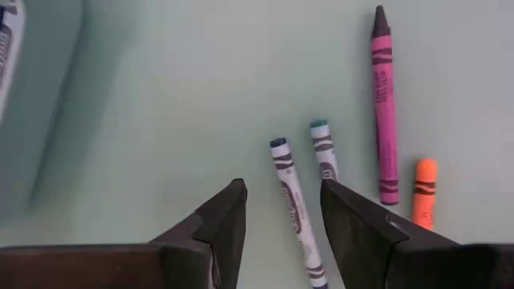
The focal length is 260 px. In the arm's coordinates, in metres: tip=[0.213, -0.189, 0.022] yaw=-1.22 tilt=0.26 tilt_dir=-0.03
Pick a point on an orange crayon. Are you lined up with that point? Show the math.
Orange crayon: pixel (423, 204)
Going straight down, the gripper lands at: (272, 175)
Gap right in the image ≈ 0.079 m
Gap up in the image ≈ -0.015 m
Image right, in the arm's axes = (cos(yaw), sin(yaw)) = (cos(-1.22), sin(-1.22)) = (0.344, -0.939)
Image up, in the arm's axes = (-sin(yaw), cos(yaw)) = (0.939, 0.344)
Move = gap right × image right + gap up × image up = 0.079 × (0.344, -0.939) + (-0.015) × (0.939, 0.344) = (0.013, -0.079) m
New position = tip + move = (0.213, -0.189) + (0.013, -0.079) = (0.226, -0.268) m
Length of the move = √(0.013² + (-0.079)²) = 0.080 m
Lined up (within 0.02 m)? 0.080 ≥ 0.02, so no
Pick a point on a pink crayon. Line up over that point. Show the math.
Pink crayon: pixel (381, 34)
Going straight down, the gripper lands at: (272, 175)
Gap right in the image ≈ 0.048 m
Gap up in the image ≈ 0.069 m
Image right, in the arm's axes = (cos(yaw), sin(yaw)) = (cos(-1.22), sin(-1.22)) = (0.344, -0.939)
Image up, in the arm's axes = (-sin(yaw), cos(yaw)) = (0.939, 0.344)
Move = gap right × image right + gap up × image up = 0.048 × (0.344, -0.939) + 0.069 × (0.939, 0.344) = (0.081, -0.021) m
New position = tip + move = (0.213, -0.189) + (0.081, -0.021) = (0.294, -0.210) m
Length of the move = √(0.081² + (-0.021)²) = 0.084 m
Already lined up (within 0.02 m)? 0.084 ≥ 0.02, so no
